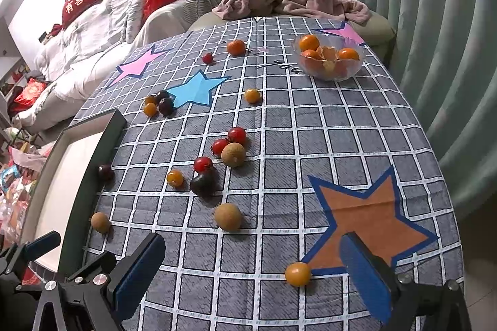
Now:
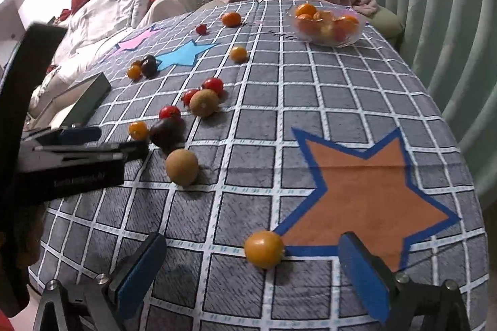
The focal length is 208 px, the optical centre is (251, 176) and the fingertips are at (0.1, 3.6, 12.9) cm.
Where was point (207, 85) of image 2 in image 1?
[232, 136]
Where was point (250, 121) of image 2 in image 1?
[275, 171]
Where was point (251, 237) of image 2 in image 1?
[289, 268]
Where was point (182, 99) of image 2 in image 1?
[212, 149]
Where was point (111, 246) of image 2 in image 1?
[172, 282]
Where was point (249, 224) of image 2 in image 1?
[284, 256]
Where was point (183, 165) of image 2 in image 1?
[231, 218]
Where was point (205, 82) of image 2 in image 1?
[230, 132]
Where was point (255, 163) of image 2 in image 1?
[284, 209]
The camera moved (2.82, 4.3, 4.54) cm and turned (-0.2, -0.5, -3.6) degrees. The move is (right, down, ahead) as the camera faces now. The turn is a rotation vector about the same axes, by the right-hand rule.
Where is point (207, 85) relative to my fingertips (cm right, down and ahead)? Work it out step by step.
In image 1: (232, 136)
Lens distortion: too large to triangulate
Depth ≈ 19.1 cm
Right of the camera ≈ -4.5 cm
Down from the camera ≈ -9.2 cm
Offset = (right, down, depth) - fingertips = (-4.5, -9.2, 19.1) - (0.1, 3.6, 12.9) = (-4.6, -12.8, 6.2) cm
Is that point where the fingertips would close? no
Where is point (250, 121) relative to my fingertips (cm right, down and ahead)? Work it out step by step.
In image 1: (275, 171)
Lens distortion: small
Without the rotation = (275, 171) rotated by (0.2, 0.5, 3.6) degrees = (277, 172)
Parallax in y = 172 - 121 = 51 px
Pixels from centre = 172 - 176 = -4 px
Depth = (focal length · move down - pixels from centre · move ahead) / parallax = (208 · 4.3 - (-4) · 4.54) / 51 = (894.4 - (-18.16)) / 51 = 912.56 / 51 = 17.9 cm
Right of the camera = (x - centre x) · depth / focal length = (250 - 251) · 17.9 / 208 = -0.1 cm
Down from the camera = (y - centre y) · depth / focal length = (121 - 176) · 17.9 / 208 = -4.7 cm
Offset = (right, down, depth) - fingertips = (-0.1, -4.7, 17.9) - (0.1, 3.6, 12.9) = (-0.2, -8.3, 5.0) cm
Is that point where the fingertips would close? no
